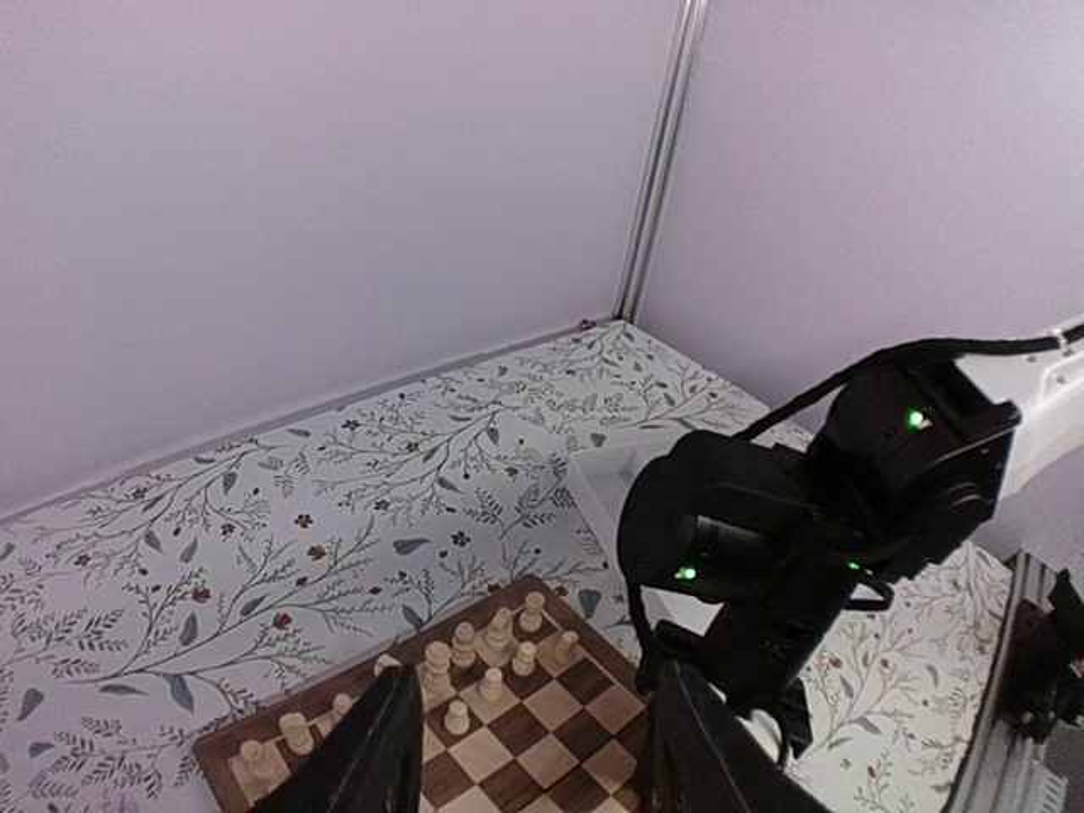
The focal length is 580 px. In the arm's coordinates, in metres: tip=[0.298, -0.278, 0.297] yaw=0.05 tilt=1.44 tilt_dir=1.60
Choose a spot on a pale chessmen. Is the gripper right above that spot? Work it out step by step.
Pale chessmen: pixel (532, 613)
Going straight down, the gripper lands: below the image
Error right in the image ≈ 0.038 m
Error up in the image ≈ 0.200 m
Image right, in the arm's axes = (cos(yaw), sin(yaw)) = (cos(0.05), sin(0.05)) = (0.999, 0.050)
Image up, in the arm's axes = (-sin(yaw), cos(yaw)) = (-0.050, 0.999)
Move = error right × image right + error up × image up = 0.038 × (0.999, 0.050) + 0.200 × (-0.050, 0.999) = (0.028, 0.202) m
New position = tip + move = (0.298, -0.278) + (0.028, 0.202) = (0.326, -0.076) m
Length of the move = √(0.028² + 0.202²) = 0.204 m
Lined up (within 0.02 m)? 0.204 ≥ 0.02, so no
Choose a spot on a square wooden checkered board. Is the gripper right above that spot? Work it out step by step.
Square wooden checkered board: pixel (547, 749)
Going straight down, the gripper lands: below the image
Error right in the image ≈ 0.051 m
Error up in the image ≈ 0.099 m
Image right, in the arm's axes = (cos(yaw), sin(yaw)) = (cos(0.05), sin(0.05)) = (0.999, 0.050)
Image up, in the arm's axes = (-sin(yaw), cos(yaw)) = (-0.050, 0.999)
Move = error right × image right + error up × image up = 0.051 × (0.999, 0.050) + 0.099 × (-0.050, 0.999) = (0.046, 0.101) m
New position = tip + move = (0.298, -0.278) + (0.046, 0.101) = (0.344, -0.177) m
Length of the move = √(0.046² + 0.101²) = 0.111 m
Lined up (within 0.02 m)? 0.111 ≥ 0.02, so no
